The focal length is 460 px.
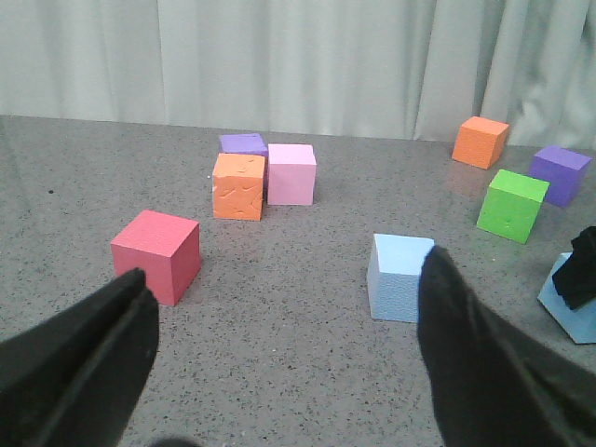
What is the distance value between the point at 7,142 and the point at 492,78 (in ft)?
2.570

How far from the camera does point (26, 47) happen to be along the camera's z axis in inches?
29.43

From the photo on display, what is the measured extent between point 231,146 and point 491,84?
0.459m

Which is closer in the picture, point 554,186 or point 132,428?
point 132,428

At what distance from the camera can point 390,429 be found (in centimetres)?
34.4

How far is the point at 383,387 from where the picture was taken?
14.77 inches

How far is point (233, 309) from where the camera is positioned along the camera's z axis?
439 millimetres

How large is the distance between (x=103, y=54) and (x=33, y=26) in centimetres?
11.3

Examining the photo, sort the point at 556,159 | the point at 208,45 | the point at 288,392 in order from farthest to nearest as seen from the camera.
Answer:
the point at 208,45 → the point at 556,159 → the point at 288,392

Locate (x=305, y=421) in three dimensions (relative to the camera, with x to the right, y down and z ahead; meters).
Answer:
(0.005, 0.164, 0.345)

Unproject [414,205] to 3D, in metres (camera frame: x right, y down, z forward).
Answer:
(0.160, 0.003, 0.628)

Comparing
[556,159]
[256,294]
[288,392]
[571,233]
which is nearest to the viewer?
[288,392]

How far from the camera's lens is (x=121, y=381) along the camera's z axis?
89mm

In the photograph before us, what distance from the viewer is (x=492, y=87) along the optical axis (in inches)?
30.39

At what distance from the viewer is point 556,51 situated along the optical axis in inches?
29.42

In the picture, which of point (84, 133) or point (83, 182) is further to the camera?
point (84, 133)

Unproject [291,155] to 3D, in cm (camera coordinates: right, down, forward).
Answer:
(-0.9, -6.3, 59.6)

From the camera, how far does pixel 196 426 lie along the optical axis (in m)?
0.337

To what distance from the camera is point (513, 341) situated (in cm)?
7.9

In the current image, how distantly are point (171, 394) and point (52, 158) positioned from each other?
46.8 centimetres

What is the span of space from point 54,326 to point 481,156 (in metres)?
0.741

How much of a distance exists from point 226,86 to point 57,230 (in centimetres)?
37.0

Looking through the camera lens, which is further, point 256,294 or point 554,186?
point 554,186
